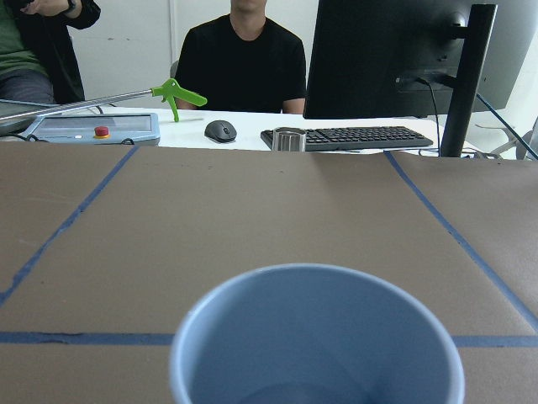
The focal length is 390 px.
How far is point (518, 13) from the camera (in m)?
0.76
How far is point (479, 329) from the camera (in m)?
0.28
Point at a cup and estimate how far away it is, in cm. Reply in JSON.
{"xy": [288, 139], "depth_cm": 65.3}
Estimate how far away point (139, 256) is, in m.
0.35
